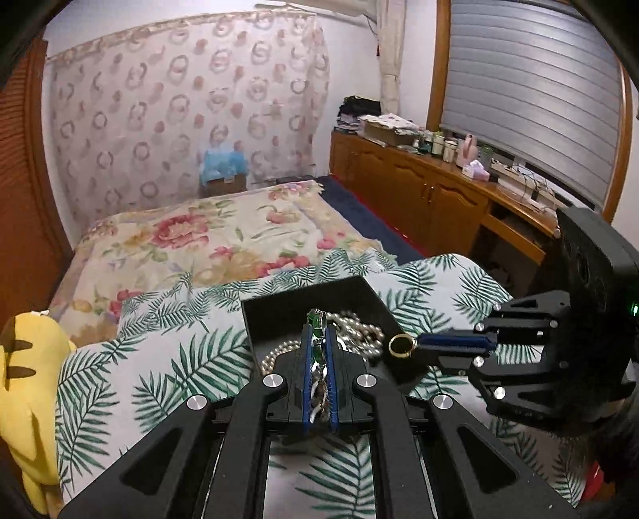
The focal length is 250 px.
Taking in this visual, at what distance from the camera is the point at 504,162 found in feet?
3.98

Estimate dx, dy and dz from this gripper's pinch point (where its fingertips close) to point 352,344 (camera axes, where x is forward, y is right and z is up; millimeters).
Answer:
(92, 31, -34)

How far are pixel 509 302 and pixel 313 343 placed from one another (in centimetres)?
16.5

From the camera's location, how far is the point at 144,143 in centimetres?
129.9

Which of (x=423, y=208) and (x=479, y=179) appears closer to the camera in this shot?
(x=479, y=179)

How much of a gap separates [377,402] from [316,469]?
0.498 ft

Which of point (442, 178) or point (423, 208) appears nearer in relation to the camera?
point (442, 178)

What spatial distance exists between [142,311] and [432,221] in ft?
4.99

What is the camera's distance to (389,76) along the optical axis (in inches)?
59.88

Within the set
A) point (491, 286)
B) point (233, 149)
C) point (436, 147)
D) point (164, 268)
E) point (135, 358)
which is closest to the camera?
point (135, 358)

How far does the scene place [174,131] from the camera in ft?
4.54

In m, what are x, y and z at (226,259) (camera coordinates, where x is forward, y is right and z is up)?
(0.796, -0.316, 0.042)

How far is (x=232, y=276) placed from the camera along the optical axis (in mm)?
724

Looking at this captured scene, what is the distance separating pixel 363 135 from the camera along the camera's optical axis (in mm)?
1717

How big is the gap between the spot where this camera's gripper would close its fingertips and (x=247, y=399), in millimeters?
65

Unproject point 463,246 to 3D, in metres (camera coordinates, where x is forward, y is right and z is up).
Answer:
(1.239, 0.827, 0.143)

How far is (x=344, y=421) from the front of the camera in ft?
0.22

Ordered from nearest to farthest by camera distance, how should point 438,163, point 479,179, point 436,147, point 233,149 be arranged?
1. point 479,179
2. point 438,163
3. point 436,147
4. point 233,149

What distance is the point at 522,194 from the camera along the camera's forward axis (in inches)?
41.43

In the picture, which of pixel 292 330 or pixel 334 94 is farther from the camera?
pixel 334 94

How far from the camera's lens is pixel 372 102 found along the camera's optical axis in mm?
1739

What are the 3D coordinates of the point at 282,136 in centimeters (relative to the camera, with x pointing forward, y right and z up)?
(181.7, -31.1, 112.8)

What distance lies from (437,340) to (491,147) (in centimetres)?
180.7

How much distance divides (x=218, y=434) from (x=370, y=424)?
0.05 m

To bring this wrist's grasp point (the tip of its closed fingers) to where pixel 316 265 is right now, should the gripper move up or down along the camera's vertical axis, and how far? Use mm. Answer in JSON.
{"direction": "up", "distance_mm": 53}

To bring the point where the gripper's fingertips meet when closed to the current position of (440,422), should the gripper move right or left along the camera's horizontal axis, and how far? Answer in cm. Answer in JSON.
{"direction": "right", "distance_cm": 3.6}

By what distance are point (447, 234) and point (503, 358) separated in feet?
4.07
